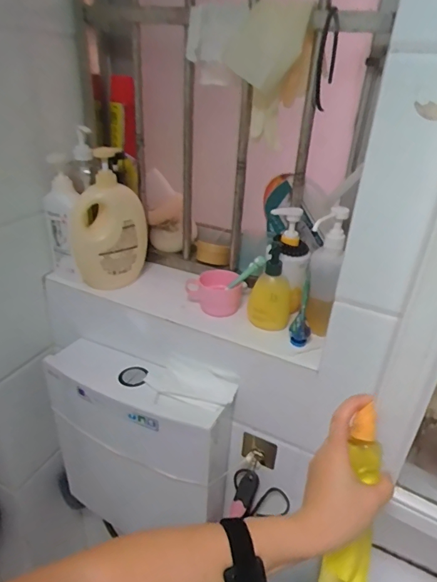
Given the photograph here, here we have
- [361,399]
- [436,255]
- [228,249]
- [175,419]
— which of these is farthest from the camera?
[228,249]

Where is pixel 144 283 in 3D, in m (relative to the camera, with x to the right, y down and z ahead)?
(-0.149, -0.016, 0.841)

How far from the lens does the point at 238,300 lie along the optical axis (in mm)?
768

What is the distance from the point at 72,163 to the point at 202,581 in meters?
0.723

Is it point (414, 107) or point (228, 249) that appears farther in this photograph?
point (228, 249)

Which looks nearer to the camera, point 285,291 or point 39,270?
point 285,291

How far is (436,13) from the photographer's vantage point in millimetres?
436

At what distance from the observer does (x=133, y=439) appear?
72.8cm

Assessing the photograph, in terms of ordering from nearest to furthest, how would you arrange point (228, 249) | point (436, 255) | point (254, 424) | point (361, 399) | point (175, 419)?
point (436, 255) → point (361, 399) → point (175, 419) → point (254, 424) → point (228, 249)

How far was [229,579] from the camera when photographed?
1.156ft

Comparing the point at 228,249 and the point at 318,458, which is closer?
the point at 318,458

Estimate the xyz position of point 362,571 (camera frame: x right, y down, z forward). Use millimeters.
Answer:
(147, 286, 426)

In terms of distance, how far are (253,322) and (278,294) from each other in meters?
0.064

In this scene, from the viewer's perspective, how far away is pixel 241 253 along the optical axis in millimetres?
849

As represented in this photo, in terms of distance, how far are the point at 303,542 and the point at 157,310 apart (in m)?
0.478

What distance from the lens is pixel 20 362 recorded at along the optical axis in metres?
0.858

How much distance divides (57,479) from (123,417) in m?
0.432

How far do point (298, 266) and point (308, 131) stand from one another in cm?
22.3

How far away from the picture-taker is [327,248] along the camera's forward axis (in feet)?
2.186

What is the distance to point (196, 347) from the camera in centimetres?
73.7

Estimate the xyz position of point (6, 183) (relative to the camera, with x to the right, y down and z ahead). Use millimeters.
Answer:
(-351, -178, 693)

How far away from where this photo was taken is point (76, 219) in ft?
2.431

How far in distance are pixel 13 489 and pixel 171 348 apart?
22.05 inches
